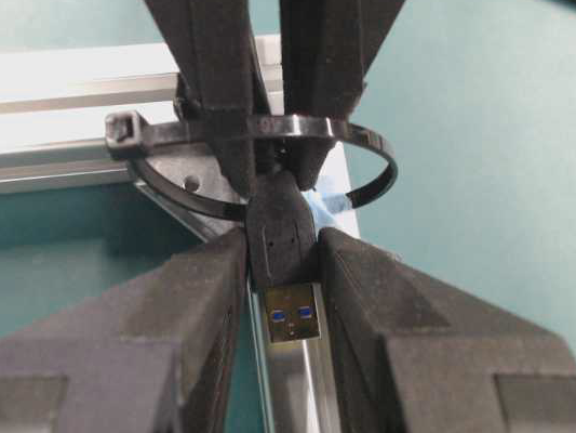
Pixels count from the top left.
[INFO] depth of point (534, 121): 23.1 cm.
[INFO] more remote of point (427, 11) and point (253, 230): Point (427, 11).
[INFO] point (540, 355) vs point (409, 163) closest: Point (540, 355).
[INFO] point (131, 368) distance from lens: 7.0 cm.
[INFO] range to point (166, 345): 7.4 cm.
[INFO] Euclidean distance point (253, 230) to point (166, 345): 6.9 cm.
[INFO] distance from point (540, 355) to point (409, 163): 15.1 cm.
